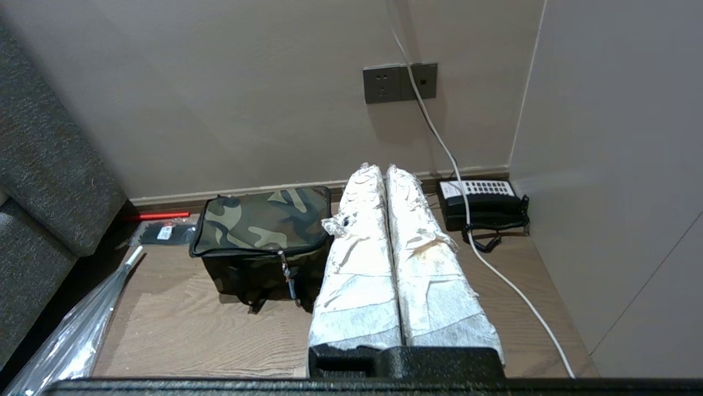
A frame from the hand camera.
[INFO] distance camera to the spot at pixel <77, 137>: 88.3 centimetres
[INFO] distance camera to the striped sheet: no striped sheet in view
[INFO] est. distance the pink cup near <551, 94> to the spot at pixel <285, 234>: no pink cup in view
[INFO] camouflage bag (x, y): <263, 239>
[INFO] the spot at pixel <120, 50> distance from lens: 79.1 centimetres
